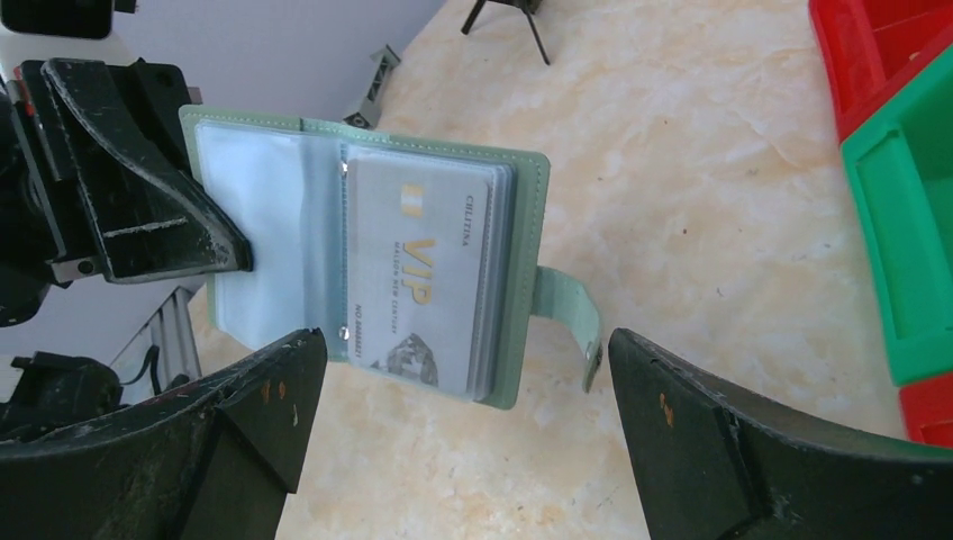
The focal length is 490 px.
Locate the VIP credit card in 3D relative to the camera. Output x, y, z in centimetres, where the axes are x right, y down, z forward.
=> (-2.0, -2.6, 17.0)
